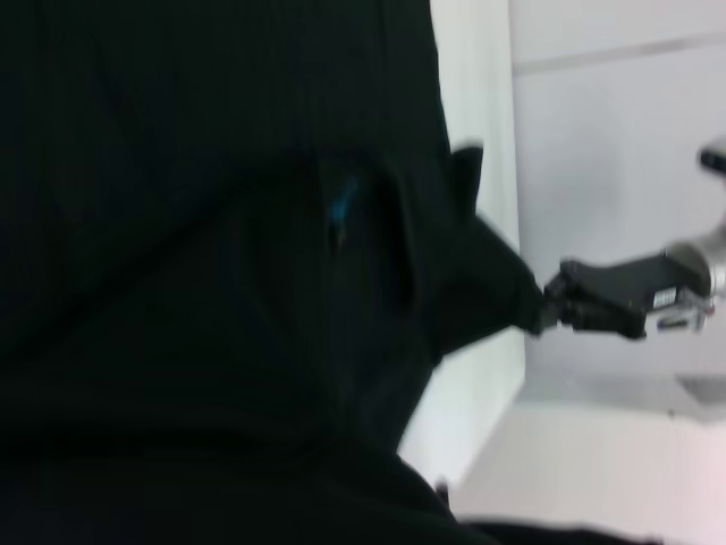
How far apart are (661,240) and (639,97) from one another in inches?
6.65

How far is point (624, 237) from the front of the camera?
33.05 inches

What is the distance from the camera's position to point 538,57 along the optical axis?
84.3 centimetres

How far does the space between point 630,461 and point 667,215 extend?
322 mm

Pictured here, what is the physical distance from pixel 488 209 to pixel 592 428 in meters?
0.375

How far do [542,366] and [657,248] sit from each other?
0.666 feet

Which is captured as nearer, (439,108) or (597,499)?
(439,108)

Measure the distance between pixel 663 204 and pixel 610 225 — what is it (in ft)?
0.201

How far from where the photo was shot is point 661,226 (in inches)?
32.33

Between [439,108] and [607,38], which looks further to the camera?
[607,38]

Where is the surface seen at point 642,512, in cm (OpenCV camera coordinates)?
(37.3, 30.6, 90.5)

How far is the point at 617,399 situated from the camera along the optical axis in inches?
34.13

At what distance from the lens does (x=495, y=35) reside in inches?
30.47

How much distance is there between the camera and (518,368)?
0.858 meters

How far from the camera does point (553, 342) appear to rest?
2.924ft

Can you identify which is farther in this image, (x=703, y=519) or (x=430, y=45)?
(x=703, y=519)

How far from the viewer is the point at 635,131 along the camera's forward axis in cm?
81.2

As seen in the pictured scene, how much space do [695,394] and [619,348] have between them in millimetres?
100

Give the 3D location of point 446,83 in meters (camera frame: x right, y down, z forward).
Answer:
(0.075, -0.160, 0.573)

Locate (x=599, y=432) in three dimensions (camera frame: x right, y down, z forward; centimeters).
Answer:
(31.8, 20.2, 90.6)

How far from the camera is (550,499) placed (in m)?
0.948
